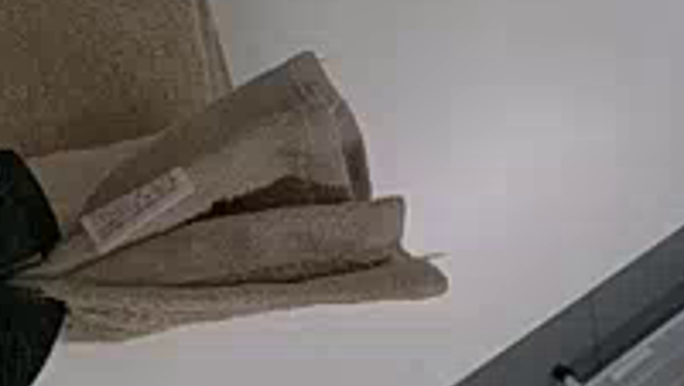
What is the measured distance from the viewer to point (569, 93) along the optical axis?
0.485 metres

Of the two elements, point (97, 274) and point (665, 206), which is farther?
point (665, 206)

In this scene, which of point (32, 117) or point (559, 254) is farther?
point (559, 254)

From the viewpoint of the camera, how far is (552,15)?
45.7 cm

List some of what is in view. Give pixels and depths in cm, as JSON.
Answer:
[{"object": "small pale label", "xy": [138, 210], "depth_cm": 19.7}]

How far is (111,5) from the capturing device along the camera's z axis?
1.046 ft

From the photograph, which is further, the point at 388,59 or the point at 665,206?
the point at 665,206

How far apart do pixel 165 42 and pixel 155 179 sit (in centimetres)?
14.8

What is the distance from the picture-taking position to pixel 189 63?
34.5cm

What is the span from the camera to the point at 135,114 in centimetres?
33.8

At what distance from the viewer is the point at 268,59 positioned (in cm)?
37.4

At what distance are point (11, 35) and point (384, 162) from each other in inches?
8.15

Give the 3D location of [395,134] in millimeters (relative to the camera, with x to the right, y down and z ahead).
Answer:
(29, -32, 427)

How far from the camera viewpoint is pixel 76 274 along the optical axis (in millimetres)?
195

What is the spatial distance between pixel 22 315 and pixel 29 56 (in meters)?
0.166

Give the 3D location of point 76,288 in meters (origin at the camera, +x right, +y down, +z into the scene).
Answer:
(-0.069, 0.025, 0.188)

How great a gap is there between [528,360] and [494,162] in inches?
59.43

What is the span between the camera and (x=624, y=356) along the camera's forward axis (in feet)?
6.312
